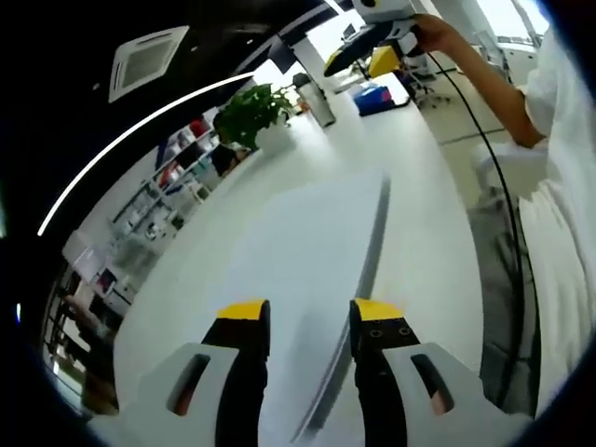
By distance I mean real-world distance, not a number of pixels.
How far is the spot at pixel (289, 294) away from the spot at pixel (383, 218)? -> Somewhere around 130 mm.
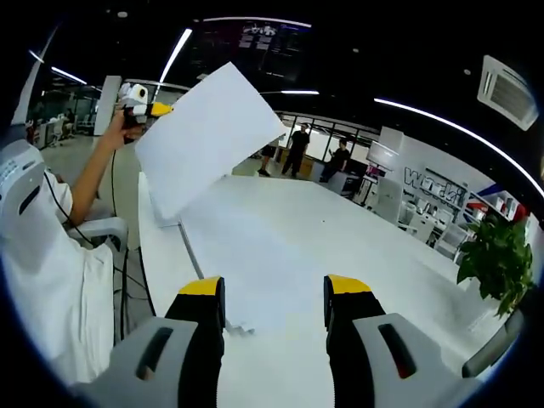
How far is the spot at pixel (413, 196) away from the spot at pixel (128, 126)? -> Somewhere around 5274 mm.
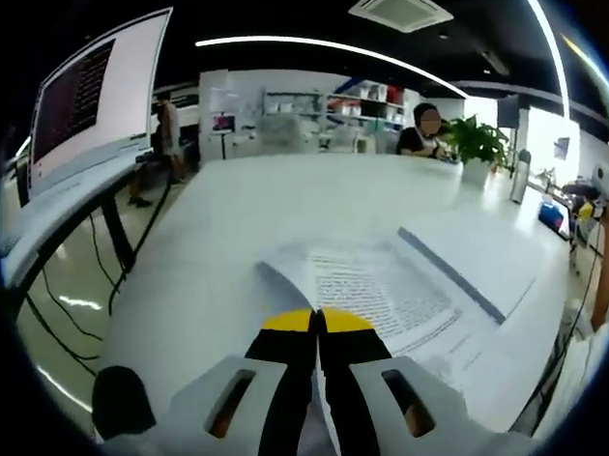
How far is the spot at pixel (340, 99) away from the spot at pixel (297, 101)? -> Somewhere around 1183 mm.
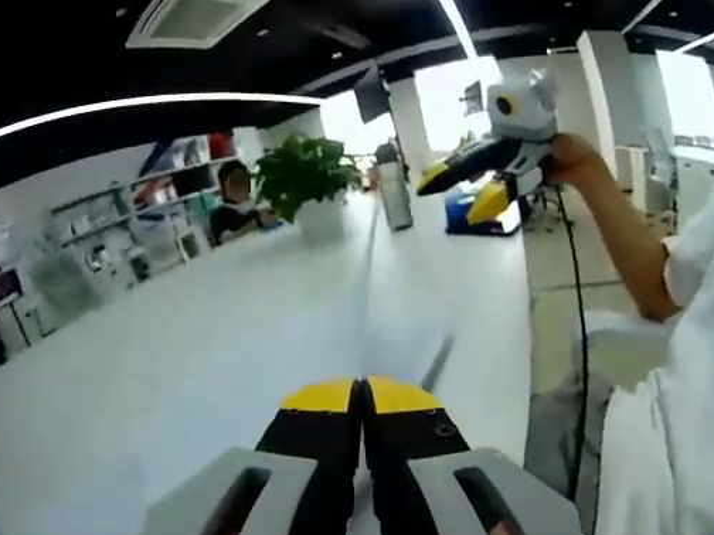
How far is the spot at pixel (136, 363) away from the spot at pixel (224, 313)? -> Somewhere around 198 mm.
